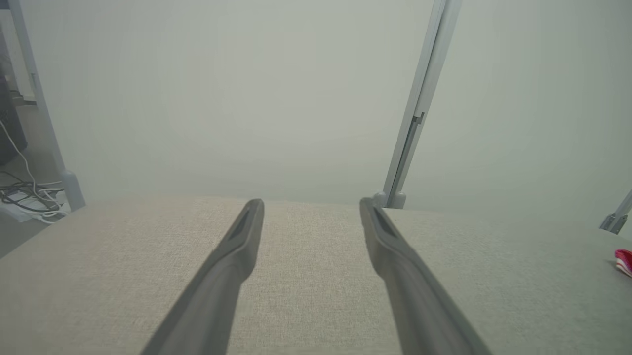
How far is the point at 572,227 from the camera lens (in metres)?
0.47

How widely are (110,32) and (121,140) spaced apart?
0.26m

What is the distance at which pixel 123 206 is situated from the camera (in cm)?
35.9

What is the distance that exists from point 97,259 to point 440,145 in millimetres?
789

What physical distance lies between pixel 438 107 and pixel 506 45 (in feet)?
0.74

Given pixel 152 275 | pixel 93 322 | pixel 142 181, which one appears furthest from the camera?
pixel 142 181

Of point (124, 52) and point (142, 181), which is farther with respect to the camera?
point (142, 181)

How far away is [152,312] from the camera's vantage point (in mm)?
202

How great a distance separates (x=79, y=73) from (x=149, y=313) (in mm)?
649

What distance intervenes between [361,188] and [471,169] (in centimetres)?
36.2

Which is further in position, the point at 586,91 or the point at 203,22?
the point at 586,91

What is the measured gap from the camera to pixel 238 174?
0.70 meters

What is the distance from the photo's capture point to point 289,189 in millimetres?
732

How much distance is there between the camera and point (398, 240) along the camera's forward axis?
77 millimetres

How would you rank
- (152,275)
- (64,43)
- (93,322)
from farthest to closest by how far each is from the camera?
(64,43) → (152,275) → (93,322)

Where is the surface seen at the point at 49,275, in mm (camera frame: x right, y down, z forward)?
(-263, 103, 226)

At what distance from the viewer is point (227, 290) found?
0.07 metres

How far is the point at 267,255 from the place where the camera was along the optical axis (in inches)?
11.02

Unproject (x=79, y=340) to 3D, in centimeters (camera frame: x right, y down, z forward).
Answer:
(-18.0, 12.9, 17.4)

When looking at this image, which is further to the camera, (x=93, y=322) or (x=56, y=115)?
(x=56, y=115)

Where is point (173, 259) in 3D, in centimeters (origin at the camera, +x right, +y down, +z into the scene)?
(-15.4, 9.4, 26.2)

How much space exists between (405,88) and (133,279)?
2.193 feet

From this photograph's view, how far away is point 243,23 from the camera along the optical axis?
0.54 metres
